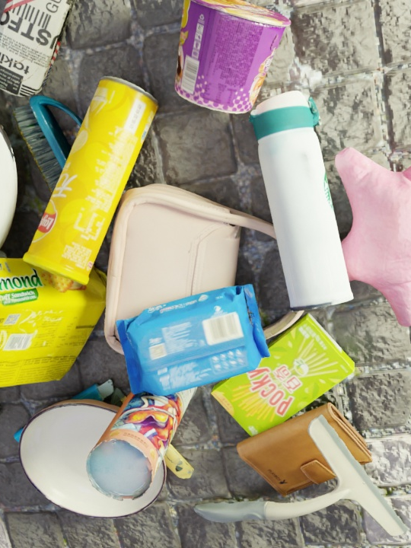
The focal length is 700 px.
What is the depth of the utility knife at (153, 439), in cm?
90.3
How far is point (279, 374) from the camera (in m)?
0.824
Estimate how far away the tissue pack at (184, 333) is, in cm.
75.4
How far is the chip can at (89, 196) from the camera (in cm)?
74.2
